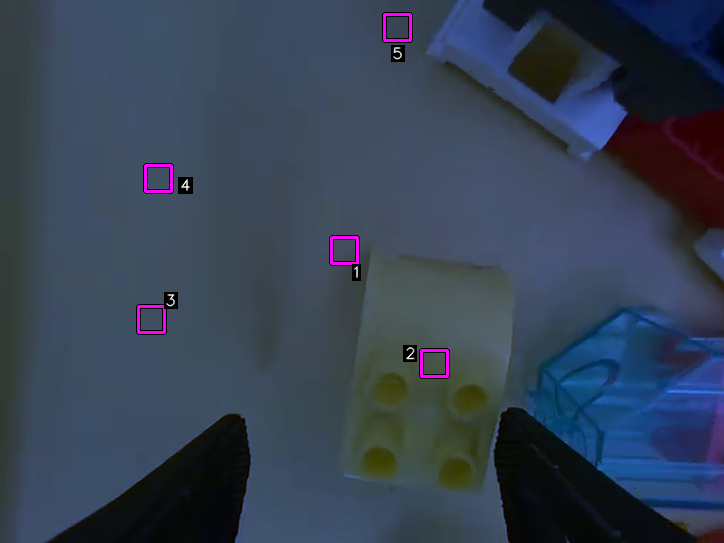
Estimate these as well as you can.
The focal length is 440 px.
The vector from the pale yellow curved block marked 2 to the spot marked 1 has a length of 1.4 inches.
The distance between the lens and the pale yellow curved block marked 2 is 3.7 inches.
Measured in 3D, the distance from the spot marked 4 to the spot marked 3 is 1.4 inches.
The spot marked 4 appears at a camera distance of 4.3 inches.
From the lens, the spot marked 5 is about 4.0 inches away.
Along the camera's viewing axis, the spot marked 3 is 4.5 inches out.
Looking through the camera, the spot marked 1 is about 4.3 inches away.
